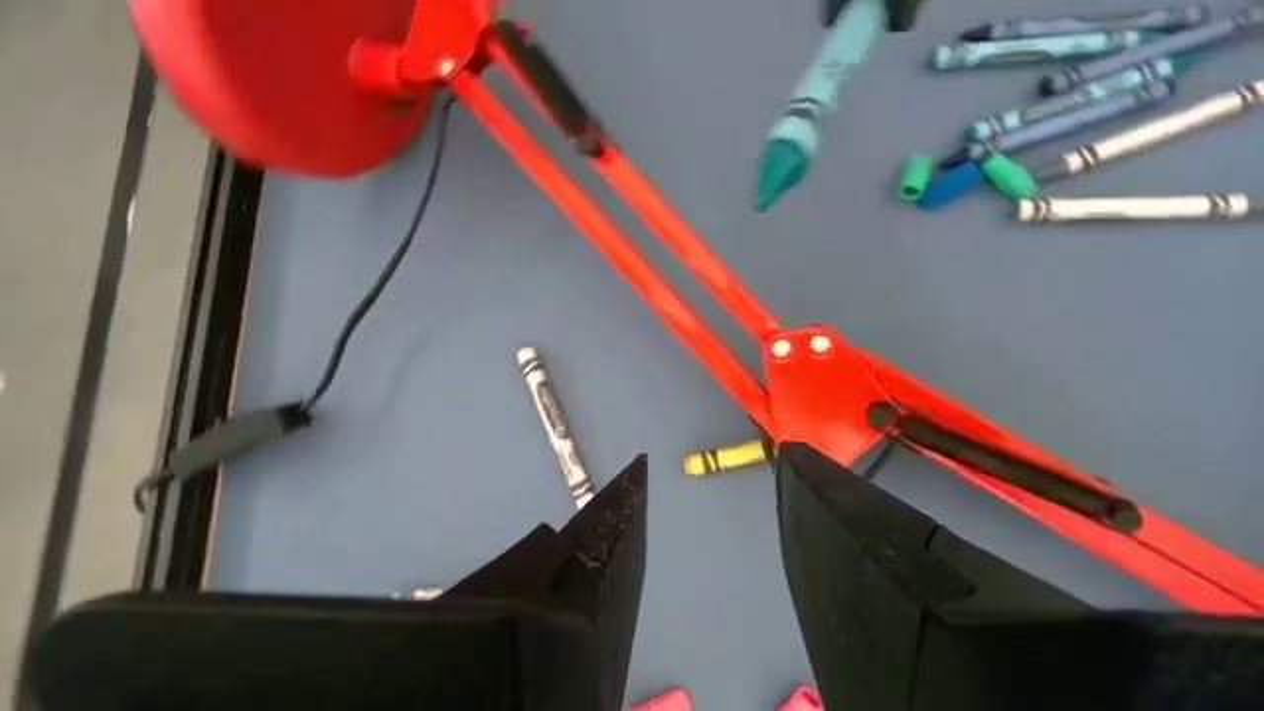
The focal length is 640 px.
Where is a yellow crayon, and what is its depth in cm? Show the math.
Pixel: (725, 457)
Edge pixels: (683, 467), (763, 450)
Size in pixels = sqrt((763 - 683)^2 + (467 - 450)^2) = 82 px
Physical size ≈ 3.3 cm
Depth = focal length * physical size / size in pixels = 640 * 3.3 / 82 = 25.8 cm
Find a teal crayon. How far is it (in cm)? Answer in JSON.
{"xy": [968, 56], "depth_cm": 27.8}
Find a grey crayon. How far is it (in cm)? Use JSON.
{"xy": [1191, 40], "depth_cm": 25.6}
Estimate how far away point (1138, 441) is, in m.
0.23
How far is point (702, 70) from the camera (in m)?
0.31
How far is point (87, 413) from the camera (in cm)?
145.0
